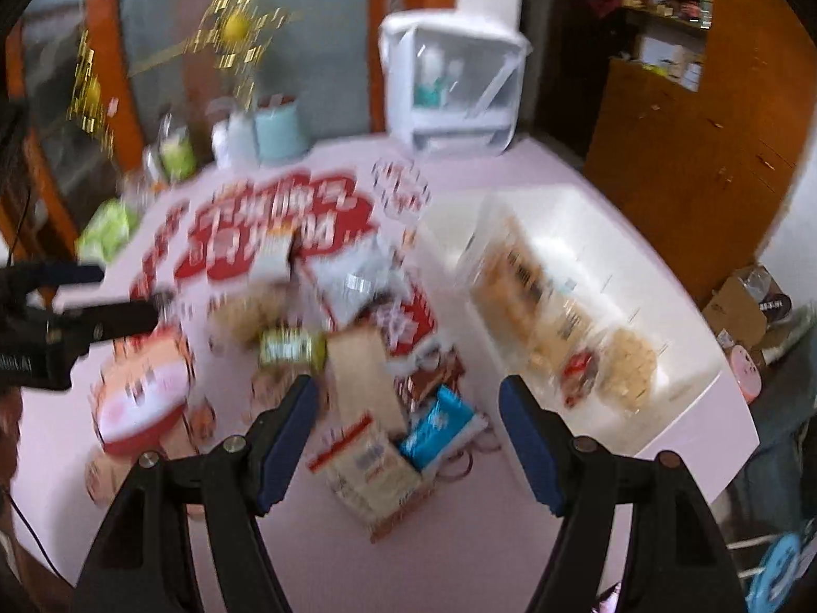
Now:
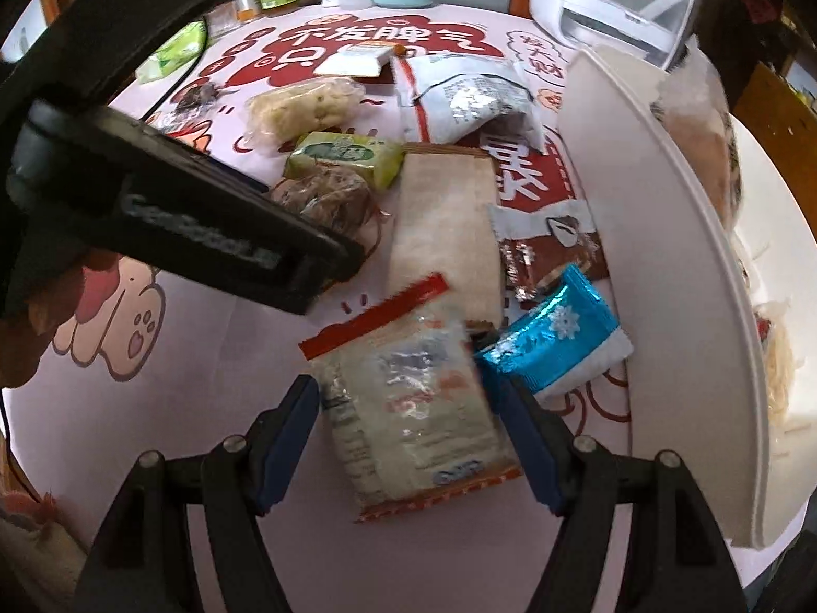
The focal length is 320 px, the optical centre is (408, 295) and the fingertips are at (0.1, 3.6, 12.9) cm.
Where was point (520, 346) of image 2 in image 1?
[420, 438]
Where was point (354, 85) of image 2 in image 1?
[277, 293]
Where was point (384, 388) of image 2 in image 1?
[361, 472]
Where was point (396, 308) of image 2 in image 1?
[351, 436]
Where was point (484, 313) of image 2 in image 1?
[396, 428]
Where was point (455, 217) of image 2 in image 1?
[365, 376]
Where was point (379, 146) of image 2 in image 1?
[309, 340]
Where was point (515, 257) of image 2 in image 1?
[404, 388]
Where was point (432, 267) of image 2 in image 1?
[362, 409]
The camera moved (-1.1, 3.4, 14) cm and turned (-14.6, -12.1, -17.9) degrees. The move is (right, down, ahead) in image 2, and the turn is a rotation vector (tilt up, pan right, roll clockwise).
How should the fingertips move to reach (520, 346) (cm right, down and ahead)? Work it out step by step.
Same point in image 1: (420, 438)
Lens distortion: too large to triangulate
Estimated depth ≈ 12.5 cm
Right of the camera ≈ 4.6 cm
Down from the camera ≈ 2.1 cm
Offset = (right, down, depth) − fingertips = (4.6, 2.1, 12.5) − (0.1, 3.6, 12.9) = (4.5, -1.5, -0.4) cm
Between the fingers? maybe
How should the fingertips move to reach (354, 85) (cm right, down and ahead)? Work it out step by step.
Same point in image 1: (277, 293)
Lens distortion: too large to triangulate
Estimated depth ≈ 20.8 cm
Right of the camera ≈ -4.2 cm
Down from the camera ≈ -16.3 cm
Offset = (right, down, depth) − fingertips = (-4.2, -16.3, 20.8) − (0.1, 3.6, 12.9) = (-4.3, -19.9, 7.9) cm
Between the fingers? no
